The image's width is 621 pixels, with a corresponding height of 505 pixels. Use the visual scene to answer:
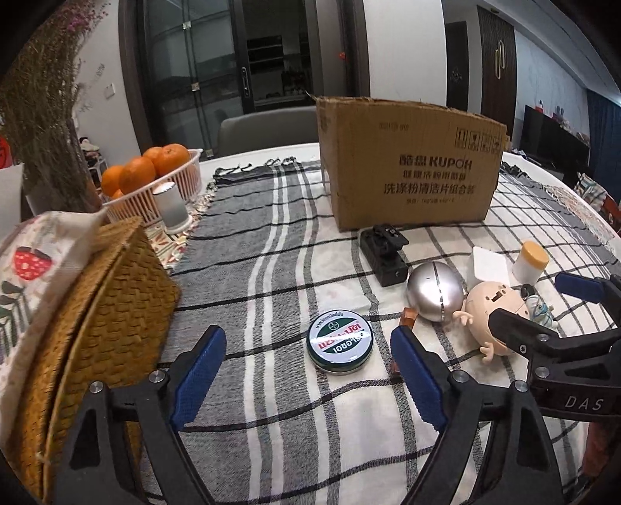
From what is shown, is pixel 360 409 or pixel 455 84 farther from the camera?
pixel 455 84

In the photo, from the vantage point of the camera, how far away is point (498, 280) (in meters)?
0.175

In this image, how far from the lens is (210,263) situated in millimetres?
263

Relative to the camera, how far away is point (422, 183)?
9.40 inches

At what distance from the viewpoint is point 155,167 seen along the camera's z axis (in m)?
0.334

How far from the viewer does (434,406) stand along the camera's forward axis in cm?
6.2

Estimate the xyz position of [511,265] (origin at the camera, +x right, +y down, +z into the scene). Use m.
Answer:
(0.249, 0.002, 0.214)

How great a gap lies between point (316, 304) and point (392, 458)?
0.463 ft

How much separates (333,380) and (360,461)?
0.208 ft

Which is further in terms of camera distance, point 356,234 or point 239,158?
point 239,158

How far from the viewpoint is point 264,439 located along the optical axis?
0.410 feet

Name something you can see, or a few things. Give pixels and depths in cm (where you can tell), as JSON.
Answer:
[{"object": "basket", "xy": [97, 311]}, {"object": "round tin", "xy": [340, 347], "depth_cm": 15.6}]

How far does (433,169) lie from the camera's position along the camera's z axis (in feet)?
0.743

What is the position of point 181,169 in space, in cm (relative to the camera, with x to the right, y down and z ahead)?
(-21.9, -16.3, 34.8)

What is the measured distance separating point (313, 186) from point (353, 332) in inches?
11.42

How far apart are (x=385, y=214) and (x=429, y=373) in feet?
0.729

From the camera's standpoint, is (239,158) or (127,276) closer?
(127,276)

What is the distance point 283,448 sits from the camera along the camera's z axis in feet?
0.391
